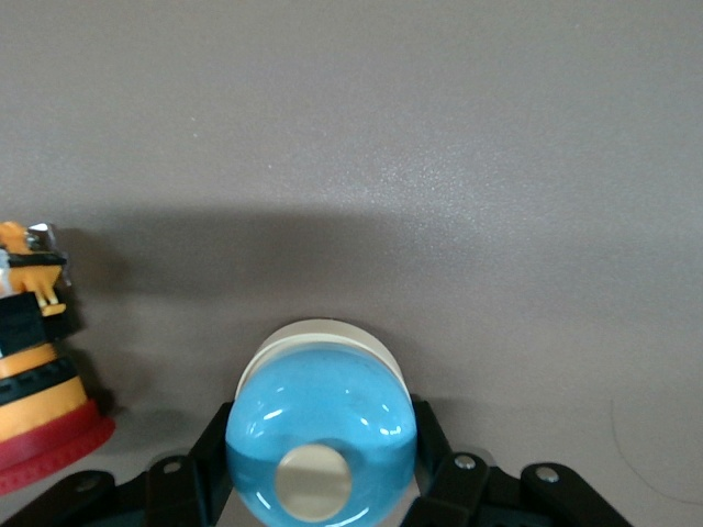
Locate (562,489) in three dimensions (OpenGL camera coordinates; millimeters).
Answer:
(49, -52, -98)

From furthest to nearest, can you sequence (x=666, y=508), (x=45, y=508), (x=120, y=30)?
(x=666, y=508)
(x=120, y=30)
(x=45, y=508)

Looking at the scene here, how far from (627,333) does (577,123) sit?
79mm

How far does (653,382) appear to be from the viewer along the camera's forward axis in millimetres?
158

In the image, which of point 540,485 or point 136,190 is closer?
point 540,485

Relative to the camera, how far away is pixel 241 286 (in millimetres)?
148

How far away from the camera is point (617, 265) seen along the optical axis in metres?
0.15

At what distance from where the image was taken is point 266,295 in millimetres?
149

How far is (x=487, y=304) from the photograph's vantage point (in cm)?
15.3

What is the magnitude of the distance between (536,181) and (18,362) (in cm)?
17.5

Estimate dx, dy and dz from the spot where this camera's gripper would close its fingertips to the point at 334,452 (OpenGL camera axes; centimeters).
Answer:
(0.6, 1.1, 5.4)

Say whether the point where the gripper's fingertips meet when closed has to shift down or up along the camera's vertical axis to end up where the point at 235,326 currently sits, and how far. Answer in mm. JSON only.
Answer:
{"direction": "up", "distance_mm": 38}

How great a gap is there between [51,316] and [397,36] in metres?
0.14

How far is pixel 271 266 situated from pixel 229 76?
0.214ft

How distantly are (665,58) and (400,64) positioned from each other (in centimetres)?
9.3

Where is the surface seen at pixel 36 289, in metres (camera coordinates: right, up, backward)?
(-0.097, -0.007, -0.128)

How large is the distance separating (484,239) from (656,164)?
67mm

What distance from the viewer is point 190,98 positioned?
0.14 metres

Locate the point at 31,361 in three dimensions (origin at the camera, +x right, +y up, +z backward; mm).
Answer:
(-96, -29, -126)

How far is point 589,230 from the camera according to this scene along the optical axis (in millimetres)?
152

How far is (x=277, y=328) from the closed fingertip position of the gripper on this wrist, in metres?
0.04

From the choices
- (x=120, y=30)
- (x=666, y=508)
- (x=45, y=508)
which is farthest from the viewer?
(x=666, y=508)

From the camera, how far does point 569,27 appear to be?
144mm

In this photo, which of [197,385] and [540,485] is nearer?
[540,485]

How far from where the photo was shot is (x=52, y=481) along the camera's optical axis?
0.496ft

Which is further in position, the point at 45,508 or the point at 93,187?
the point at 93,187

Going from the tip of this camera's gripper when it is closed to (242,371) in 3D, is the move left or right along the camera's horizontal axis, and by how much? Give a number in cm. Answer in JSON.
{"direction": "left", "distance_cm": 2.9}
